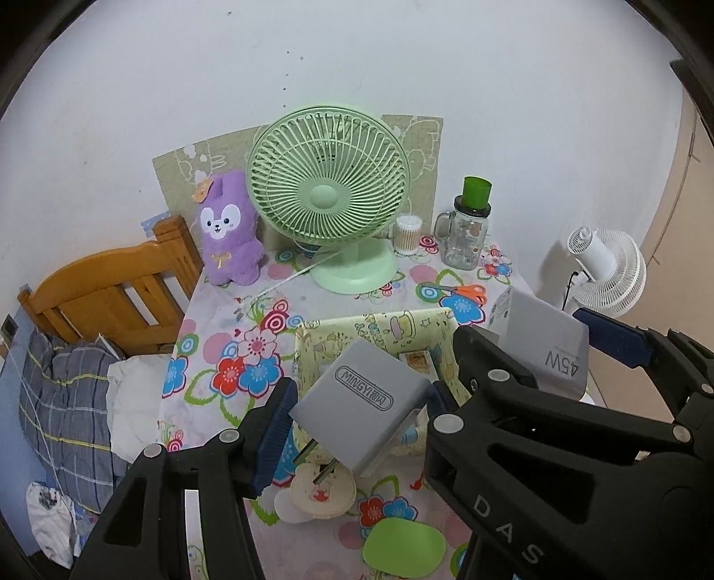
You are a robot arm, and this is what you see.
The actual distance between point (226,101) and point (453,269) is close to 56.6 centimetres.
Point (247,372) is more remote from the camera than point (381,496) by 12.0 centimetres.
Measured from the camera, point (226,101) is 34.5 centimetres away.
Point (280,190) has a depth from the camera of 31.2 centimetres.
Point (432,243) is at a depth of 60.7 centimetres.
The camera is separated from point (263,283) by 53.0 centimetres.
Seen from the camera, point (453,269) lies at a depth of 54.5 centimetres.
The distance separating point (280,190) and point (381,496) is roughly 39.7 centimetres.
